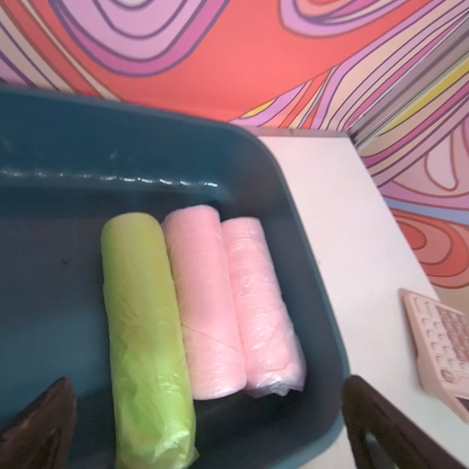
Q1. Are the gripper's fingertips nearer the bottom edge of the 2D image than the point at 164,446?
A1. no

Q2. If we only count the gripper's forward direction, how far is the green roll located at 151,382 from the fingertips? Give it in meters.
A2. 0.050 meters

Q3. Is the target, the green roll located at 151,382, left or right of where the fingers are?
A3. left

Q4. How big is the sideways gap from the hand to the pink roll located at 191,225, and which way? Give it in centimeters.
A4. left by 1.1 centimeters

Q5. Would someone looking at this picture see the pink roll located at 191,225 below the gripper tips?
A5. no

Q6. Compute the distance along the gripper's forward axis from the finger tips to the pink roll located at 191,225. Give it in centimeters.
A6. 14.3 centimeters

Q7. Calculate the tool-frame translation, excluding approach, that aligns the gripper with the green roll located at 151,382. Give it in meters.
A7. left by 0.033 meters, then down by 0.060 meters

